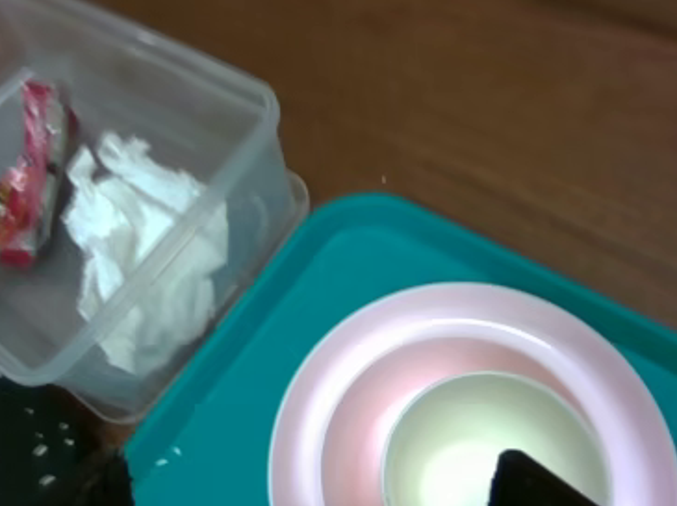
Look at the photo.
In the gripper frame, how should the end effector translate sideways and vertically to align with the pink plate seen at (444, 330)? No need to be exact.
Right 3 in / down 4 in.
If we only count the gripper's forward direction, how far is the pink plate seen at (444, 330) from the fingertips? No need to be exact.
8 in.
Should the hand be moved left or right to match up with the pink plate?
Right.
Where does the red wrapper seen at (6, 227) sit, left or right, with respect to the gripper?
Left.
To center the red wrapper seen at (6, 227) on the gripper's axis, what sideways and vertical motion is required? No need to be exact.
Left 8 in / down 3 in.
